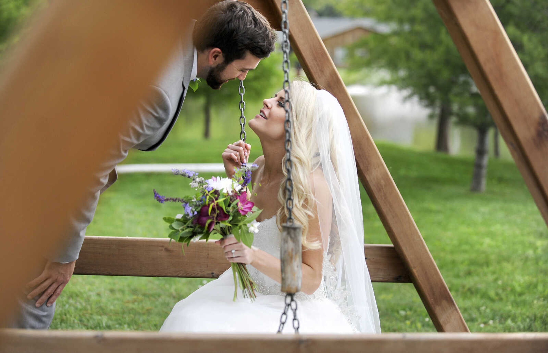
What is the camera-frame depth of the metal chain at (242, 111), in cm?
323.8
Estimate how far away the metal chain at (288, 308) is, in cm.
209.4
